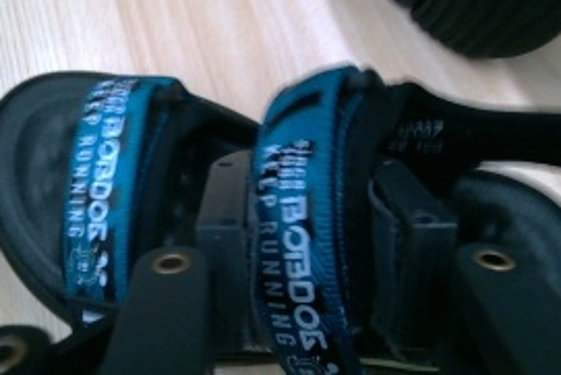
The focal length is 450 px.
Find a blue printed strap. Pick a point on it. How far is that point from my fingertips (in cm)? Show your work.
Where the fingertips would meet: at (301, 181), depth ≈ 11.2 cm
Blue printed strap: at (92, 264), depth ≈ 9.4 cm
Ahead = object depth − fingertip depth = 9.4 − 11.2 = -1.8 cm
Right of the fingertips ≈ -4.5 cm
Down from the fingertips ≈ 1.6 cm
Distance = √(ahead² + right² + down²) = √((-1.8)² + (-4.5)² + 1.6²) = 5.1 cm
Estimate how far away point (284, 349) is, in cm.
7.9
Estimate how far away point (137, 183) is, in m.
0.10
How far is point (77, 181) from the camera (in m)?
0.10
